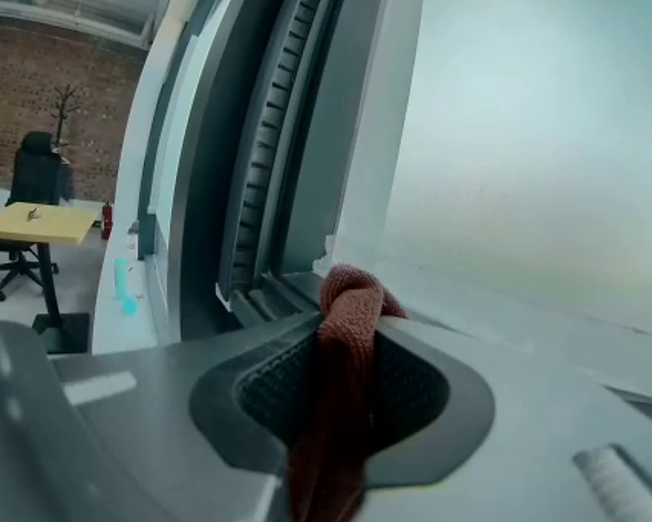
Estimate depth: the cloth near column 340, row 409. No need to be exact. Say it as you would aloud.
Ten centimetres
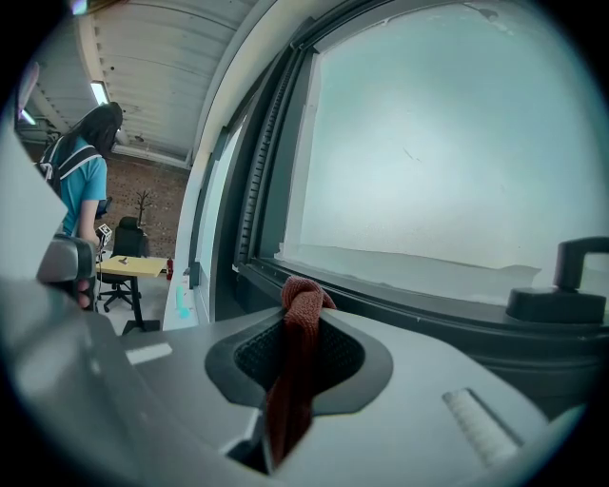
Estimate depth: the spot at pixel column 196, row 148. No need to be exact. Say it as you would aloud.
Two hundred twenty-two centimetres
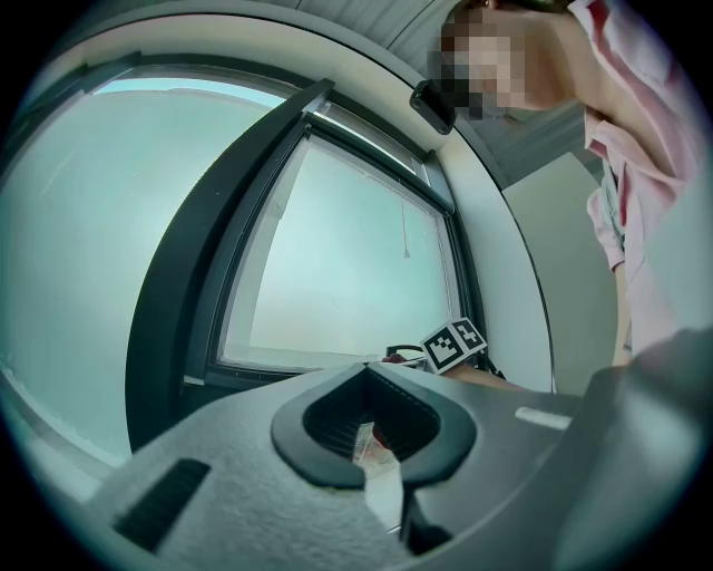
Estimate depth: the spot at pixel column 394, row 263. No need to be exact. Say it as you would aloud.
Fifty-eight centimetres
